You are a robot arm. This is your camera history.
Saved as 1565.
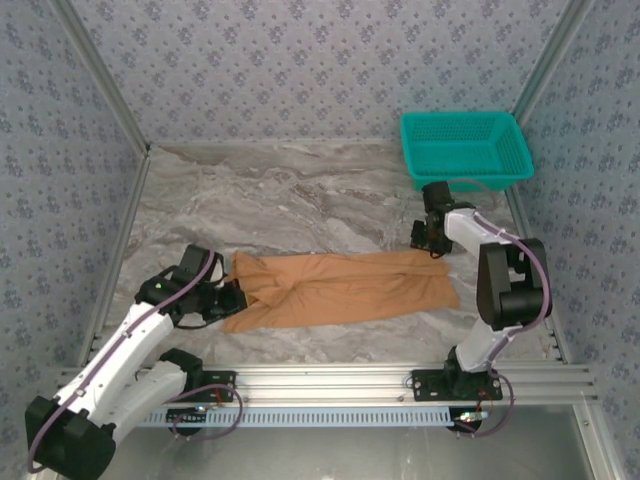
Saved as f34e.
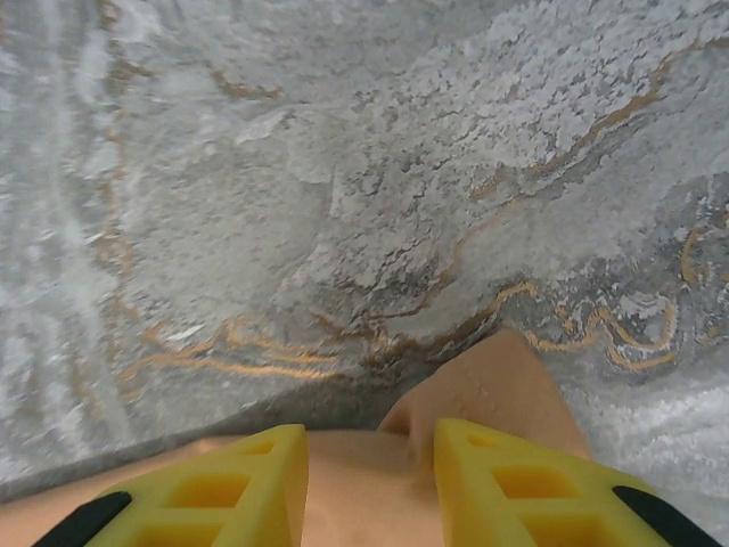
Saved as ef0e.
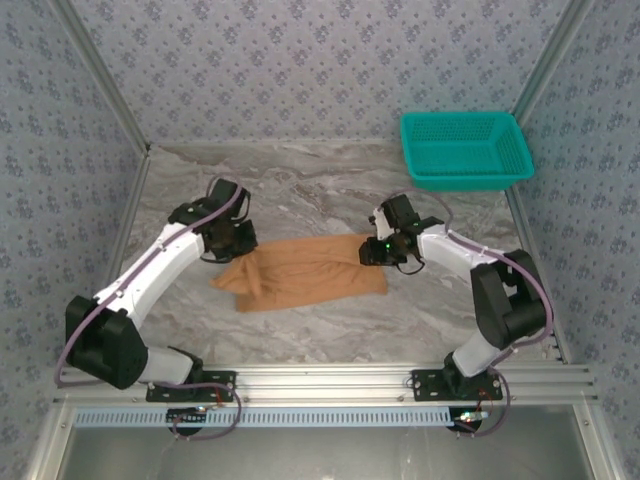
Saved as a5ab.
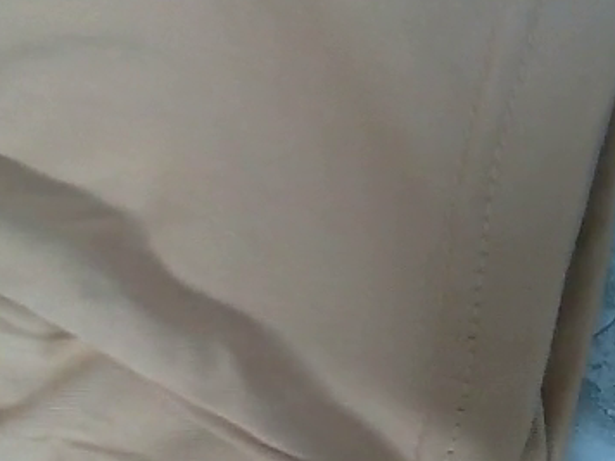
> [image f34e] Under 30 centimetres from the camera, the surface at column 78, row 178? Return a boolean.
True
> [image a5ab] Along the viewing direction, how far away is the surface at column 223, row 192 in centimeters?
The camera is 14.7 centimetres from the surface at column 223, row 192.
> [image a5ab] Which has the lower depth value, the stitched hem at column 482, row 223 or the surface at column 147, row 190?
It looks like the stitched hem at column 482, row 223 is nearer.
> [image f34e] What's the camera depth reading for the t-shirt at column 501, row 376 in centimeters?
Approximately 10.5 centimetres.
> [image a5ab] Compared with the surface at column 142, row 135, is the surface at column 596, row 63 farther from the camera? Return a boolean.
False
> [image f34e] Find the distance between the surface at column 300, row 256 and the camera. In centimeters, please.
Maybe 11.5 centimetres.
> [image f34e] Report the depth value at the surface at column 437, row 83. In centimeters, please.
Its depth is about 10.6 centimetres.
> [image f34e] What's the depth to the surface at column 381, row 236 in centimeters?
The surface at column 381, row 236 sits about 11.3 centimetres away.
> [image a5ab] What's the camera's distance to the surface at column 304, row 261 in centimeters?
Looks like 14.1 centimetres.
